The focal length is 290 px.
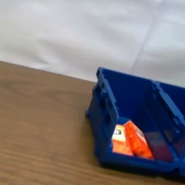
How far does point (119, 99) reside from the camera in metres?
0.51

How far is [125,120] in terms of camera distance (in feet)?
1.71

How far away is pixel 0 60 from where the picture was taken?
58.9 centimetres

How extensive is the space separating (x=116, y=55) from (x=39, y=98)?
7.60 inches

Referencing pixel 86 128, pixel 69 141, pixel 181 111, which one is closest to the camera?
pixel 69 141

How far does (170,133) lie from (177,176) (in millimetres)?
60

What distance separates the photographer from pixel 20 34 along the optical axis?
1.874 ft

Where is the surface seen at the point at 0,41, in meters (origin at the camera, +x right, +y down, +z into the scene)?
(-0.185, -0.103, 0.572)

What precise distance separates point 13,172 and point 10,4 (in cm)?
34.4

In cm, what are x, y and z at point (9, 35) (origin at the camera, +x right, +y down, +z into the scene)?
(-16.5, -11.4, 56.9)

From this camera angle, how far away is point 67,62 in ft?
2.00

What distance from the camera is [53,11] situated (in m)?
0.56

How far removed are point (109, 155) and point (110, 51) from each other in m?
0.28

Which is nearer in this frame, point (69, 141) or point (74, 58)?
point (69, 141)

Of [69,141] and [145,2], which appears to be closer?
[69,141]

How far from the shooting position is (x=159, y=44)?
2.023 ft

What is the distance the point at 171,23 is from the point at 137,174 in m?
0.32

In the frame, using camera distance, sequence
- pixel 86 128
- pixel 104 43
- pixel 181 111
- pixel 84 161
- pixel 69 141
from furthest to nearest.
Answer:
pixel 104 43 → pixel 181 111 → pixel 86 128 → pixel 69 141 → pixel 84 161

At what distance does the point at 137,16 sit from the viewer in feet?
1.92

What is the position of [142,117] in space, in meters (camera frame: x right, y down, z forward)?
(0.079, 0.041, 0.497)

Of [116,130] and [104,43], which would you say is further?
[104,43]

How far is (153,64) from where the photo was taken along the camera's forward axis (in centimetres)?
63.5

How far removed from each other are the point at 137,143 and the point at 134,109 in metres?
0.11
